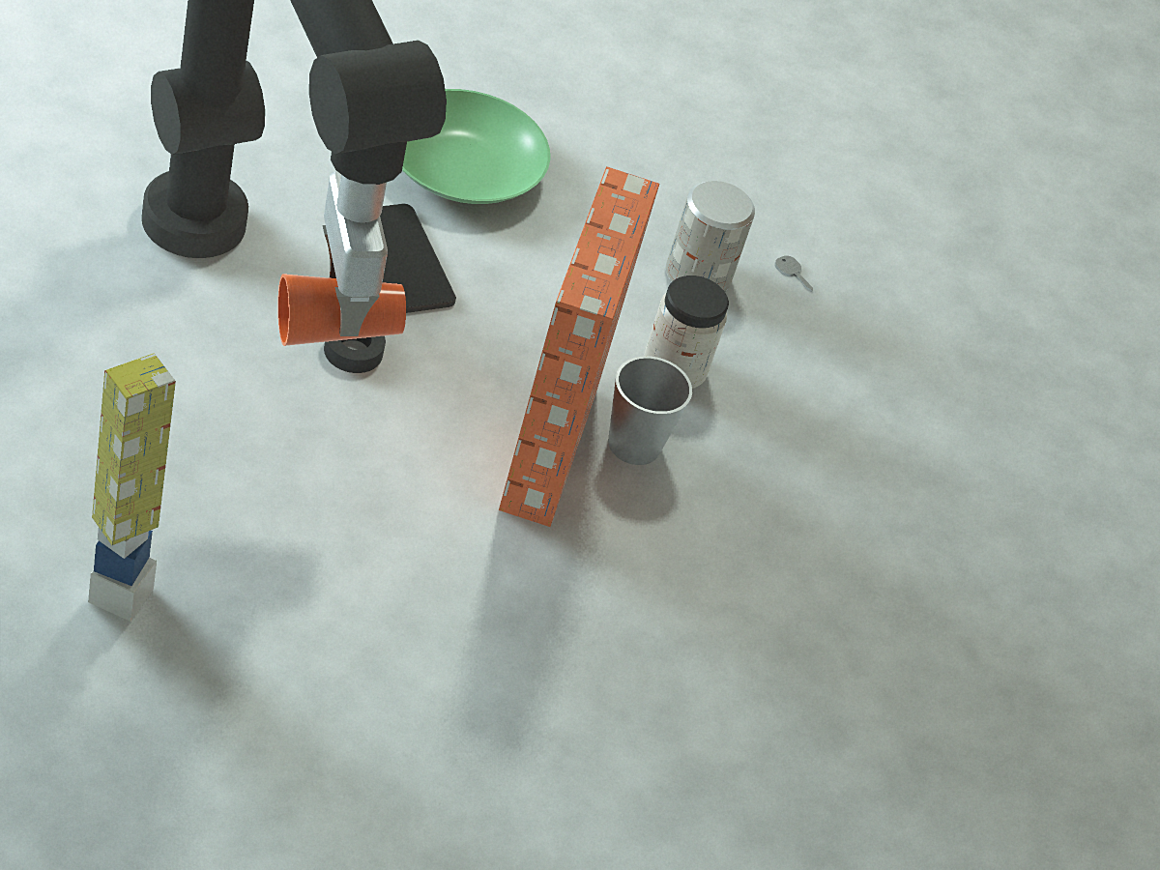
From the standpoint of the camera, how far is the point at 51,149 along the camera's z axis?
2.574m

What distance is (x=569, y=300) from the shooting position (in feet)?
7.071

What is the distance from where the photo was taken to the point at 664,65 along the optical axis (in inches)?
113.52

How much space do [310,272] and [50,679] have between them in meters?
0.587

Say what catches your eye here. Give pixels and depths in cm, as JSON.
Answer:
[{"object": "key", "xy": [791, 269], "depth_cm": 267.9}, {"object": "cup", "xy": [646, 407], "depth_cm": 245.5}]

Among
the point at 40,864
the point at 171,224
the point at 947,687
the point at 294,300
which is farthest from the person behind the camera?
the point at 171,224

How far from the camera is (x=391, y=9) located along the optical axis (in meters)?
2.850

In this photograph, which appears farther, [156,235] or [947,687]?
[156,235]

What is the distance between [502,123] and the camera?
2722mm

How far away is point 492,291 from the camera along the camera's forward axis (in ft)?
8.414

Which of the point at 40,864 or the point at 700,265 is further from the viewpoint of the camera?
the point at 700,265

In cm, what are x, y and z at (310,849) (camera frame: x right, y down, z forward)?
(-22.9, 35.2, 206.2)

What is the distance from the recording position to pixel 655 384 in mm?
2435

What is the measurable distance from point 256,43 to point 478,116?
0.885ft

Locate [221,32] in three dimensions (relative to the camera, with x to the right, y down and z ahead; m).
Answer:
(-0.342, -0.384, 2.315)

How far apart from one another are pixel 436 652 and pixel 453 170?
0.664m

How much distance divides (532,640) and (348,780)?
0.790 ft

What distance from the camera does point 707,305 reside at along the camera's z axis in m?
2.457
